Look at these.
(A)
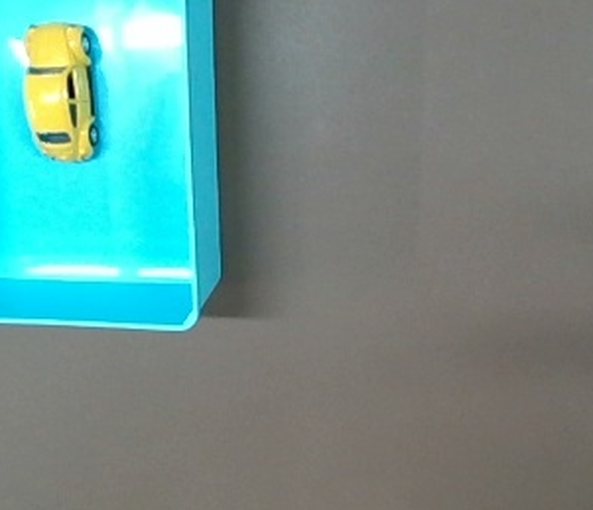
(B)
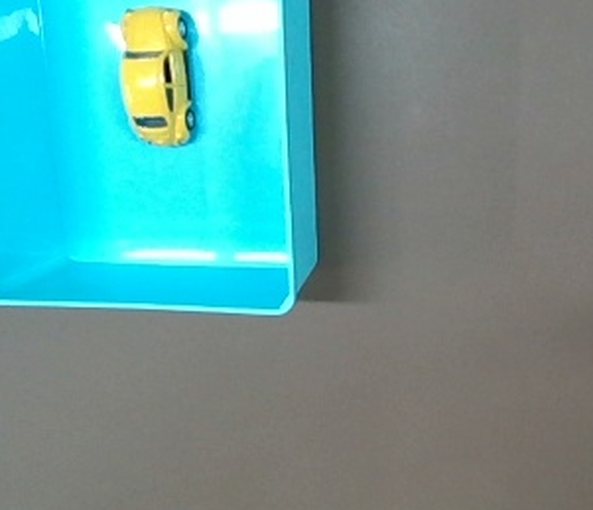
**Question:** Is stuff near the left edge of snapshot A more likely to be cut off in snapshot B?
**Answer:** no

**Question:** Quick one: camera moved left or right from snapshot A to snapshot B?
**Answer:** left

